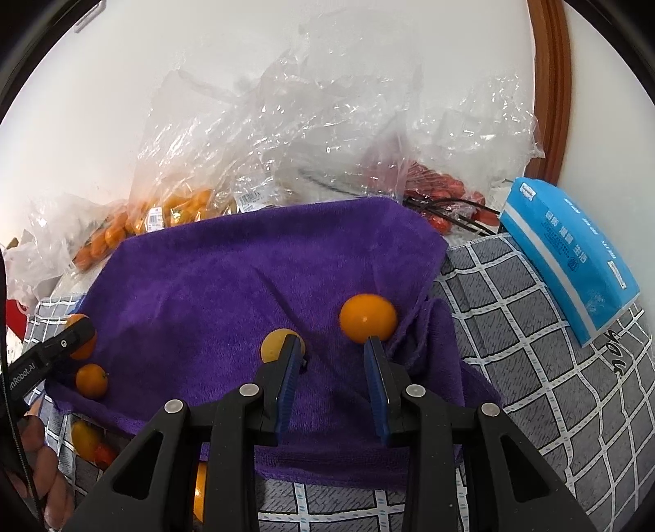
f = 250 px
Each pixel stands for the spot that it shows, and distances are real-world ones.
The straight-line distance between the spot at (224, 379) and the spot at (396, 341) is 11.2 cm.
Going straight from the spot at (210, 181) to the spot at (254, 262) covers 14.9 cm.
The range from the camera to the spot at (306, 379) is 14.3 cm.
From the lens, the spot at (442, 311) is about 13.1 cm away.
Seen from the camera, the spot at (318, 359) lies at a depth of 15.1 cm.
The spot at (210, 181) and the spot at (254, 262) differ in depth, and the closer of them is the spot at (254, 262).
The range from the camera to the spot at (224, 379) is 14.7 cm.
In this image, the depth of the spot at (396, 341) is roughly 13.5 cm.
